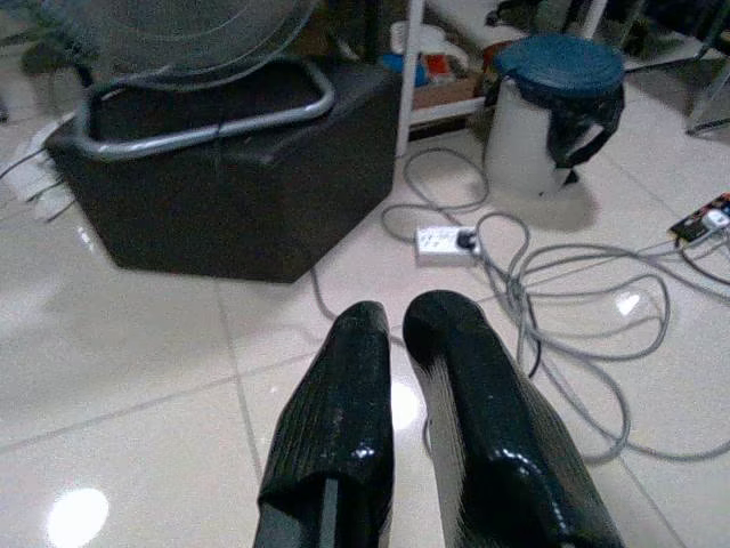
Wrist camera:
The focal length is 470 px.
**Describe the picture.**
A gripper's two black fingers point over a shiny tiled floor with a dark box-like object, a tangled grey cable, a power strip and a lidded bin.

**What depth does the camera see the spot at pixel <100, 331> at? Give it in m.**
0.885 m.

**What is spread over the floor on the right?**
A tangled grey cable

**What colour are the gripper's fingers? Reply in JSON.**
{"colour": "black"}

